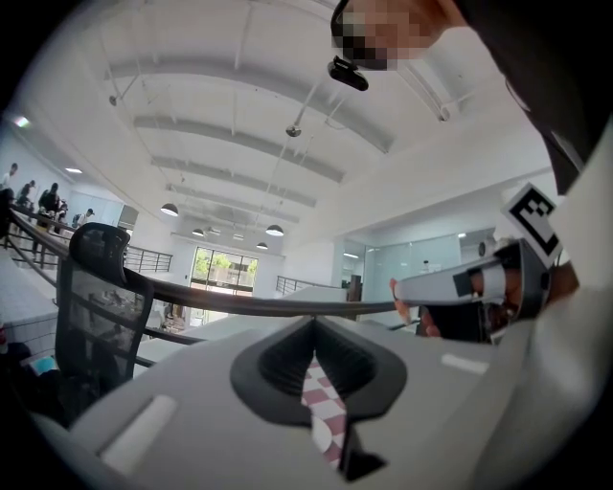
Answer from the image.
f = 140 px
camera range to the surface at (240,198) (meters): 4.7
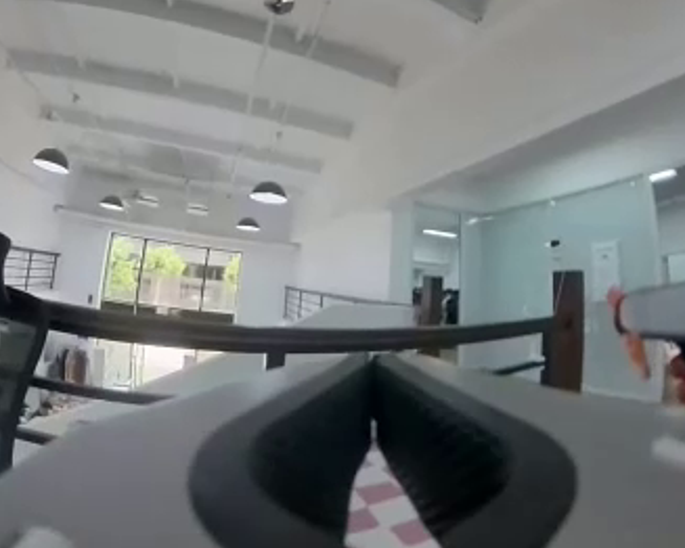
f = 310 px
camera range to the surface at (436,258) (meters): 4.8
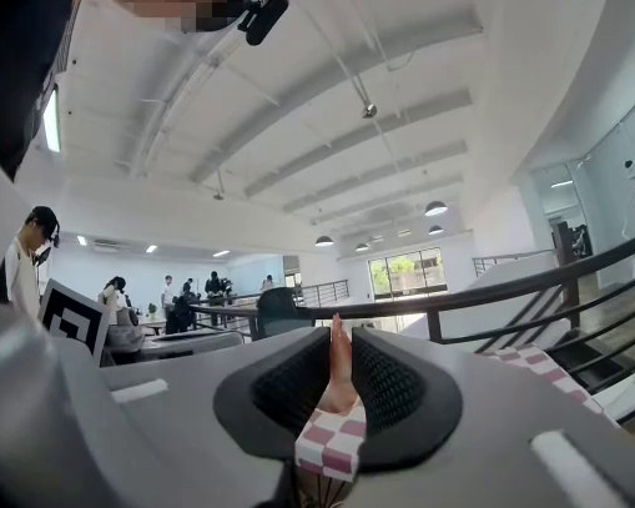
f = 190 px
camera range to the surface at (480,134) (meters): 2.3
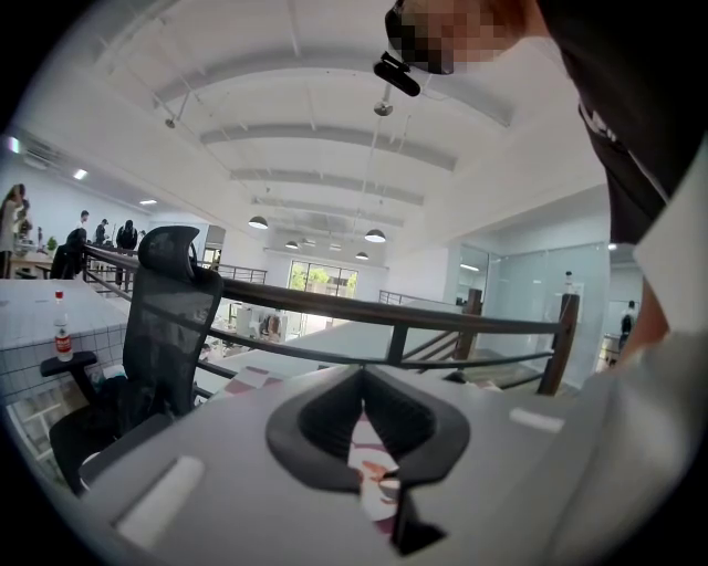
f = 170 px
camera range to the surface at (412,158) (meters): 2.7
